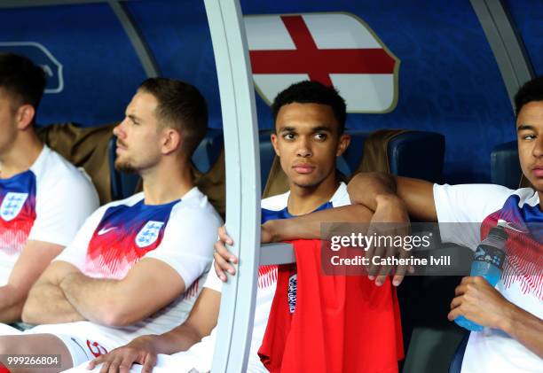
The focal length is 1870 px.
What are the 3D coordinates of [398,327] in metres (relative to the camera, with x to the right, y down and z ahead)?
(0.35, 0.39, 5.15)

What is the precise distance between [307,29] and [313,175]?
5.65 feet

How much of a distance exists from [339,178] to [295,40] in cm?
155

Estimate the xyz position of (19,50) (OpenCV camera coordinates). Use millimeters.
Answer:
(-1327, -716, 9883)

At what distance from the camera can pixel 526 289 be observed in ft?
16.5

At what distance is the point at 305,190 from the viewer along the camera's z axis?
6.11m

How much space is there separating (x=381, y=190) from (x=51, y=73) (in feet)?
15.6

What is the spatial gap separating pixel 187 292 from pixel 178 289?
213 mm

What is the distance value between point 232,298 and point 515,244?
89 centimetres

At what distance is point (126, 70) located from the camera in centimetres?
927

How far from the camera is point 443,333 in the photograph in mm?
5402

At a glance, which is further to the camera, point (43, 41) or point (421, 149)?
point (43, 41)

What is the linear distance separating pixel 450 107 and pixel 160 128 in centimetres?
111

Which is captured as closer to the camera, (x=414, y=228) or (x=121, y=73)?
(x=414, y=228)

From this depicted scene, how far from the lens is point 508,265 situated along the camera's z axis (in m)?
5.06

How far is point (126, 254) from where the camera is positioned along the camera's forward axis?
6.86 meters

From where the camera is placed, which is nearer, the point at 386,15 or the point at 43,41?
the point at 386,15

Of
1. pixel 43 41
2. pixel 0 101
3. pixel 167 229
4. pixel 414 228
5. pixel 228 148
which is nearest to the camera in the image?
pixel 228 148

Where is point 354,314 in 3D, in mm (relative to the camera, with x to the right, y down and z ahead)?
(224, 347, 5055)

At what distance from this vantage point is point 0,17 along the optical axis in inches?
381

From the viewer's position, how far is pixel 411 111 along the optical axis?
741cm

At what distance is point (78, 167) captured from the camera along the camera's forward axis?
337 inches

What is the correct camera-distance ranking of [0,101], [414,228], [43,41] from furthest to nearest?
1. [43,41]
2. [0,101]
3. [414,228]
